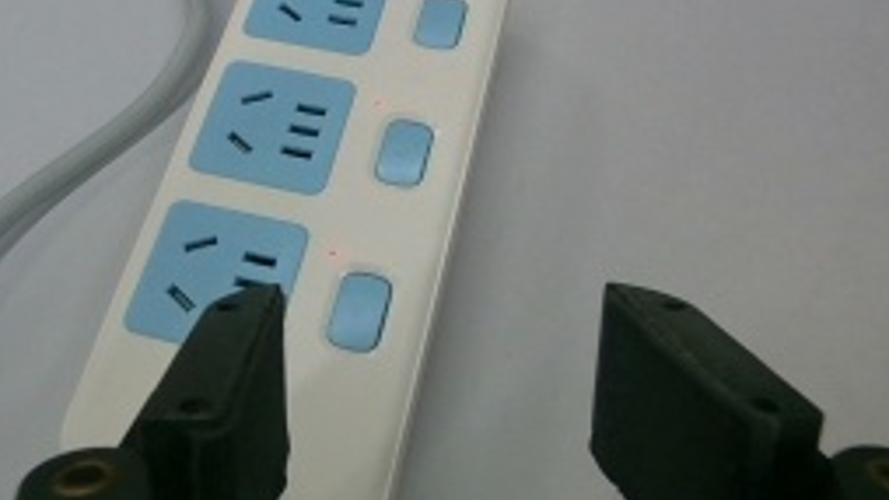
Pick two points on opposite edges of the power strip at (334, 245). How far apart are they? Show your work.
True size ≈ 7.0 cm
Edge pixels: (166, 180), (440, 287)
Apparent size = √((440 − 166)² + (287 − 180)²) = 294 px
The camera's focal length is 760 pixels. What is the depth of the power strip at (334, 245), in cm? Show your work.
Depth = focal length × true size / apparent size = 760 × 7.0 / 294 = 18.1 cm
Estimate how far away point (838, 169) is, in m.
0.216
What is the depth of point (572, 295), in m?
0.201
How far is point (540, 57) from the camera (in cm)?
23.3
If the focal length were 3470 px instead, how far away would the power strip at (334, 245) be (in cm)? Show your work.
Depth = focal length × true size / apparent size = 3470 × 7.0 / 294 = 82.6 cm
